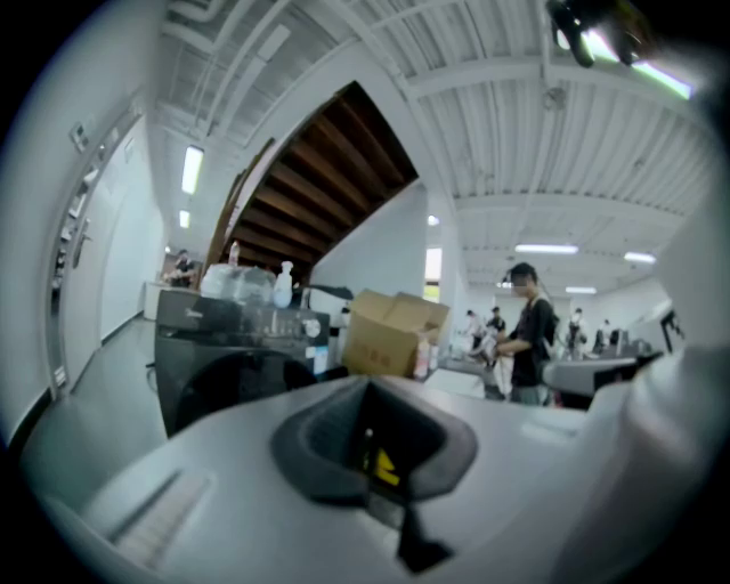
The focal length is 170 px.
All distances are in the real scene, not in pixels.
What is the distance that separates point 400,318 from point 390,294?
2.701 ft

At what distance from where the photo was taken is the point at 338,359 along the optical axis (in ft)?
5.170

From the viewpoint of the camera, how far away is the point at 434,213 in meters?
2.112

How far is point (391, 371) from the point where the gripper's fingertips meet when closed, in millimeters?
1006

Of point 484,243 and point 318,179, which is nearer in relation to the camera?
point 318,179

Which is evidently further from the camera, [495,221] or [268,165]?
[495,221]

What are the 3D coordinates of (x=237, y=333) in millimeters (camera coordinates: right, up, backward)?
(-369, -118, -419)

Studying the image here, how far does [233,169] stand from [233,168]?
31 mm

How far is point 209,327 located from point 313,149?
5.347ft

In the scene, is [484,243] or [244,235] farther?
[484,243]

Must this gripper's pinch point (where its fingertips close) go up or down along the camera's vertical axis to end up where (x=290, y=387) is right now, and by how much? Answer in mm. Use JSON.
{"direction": "down", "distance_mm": 292}

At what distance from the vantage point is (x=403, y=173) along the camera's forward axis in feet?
5.729

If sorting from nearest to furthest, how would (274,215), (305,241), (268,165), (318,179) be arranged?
(268,165), (318,179), (274,215), (305,241)

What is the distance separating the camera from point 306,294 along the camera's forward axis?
66.35 inches

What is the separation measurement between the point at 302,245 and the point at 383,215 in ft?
3.769

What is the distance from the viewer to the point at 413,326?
1001 mm

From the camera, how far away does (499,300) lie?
5.105 metres

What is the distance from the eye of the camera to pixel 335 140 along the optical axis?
116.9 cm

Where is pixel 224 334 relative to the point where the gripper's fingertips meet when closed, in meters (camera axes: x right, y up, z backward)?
(-0.404, -0.064, -0.280)

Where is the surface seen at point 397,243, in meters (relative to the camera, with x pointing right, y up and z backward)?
(0.353, 0.563, -1.900)

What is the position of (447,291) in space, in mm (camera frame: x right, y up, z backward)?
(1116, 18, -2233)

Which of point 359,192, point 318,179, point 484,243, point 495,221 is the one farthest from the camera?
point 484,243

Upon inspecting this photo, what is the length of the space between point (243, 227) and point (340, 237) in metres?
1.187

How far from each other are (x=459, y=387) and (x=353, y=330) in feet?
2.494

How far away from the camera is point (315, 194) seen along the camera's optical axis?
158.4 cm

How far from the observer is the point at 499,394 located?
66.6cm

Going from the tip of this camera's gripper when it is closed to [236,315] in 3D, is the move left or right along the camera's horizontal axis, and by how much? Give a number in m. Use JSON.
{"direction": "left", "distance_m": 0.379}
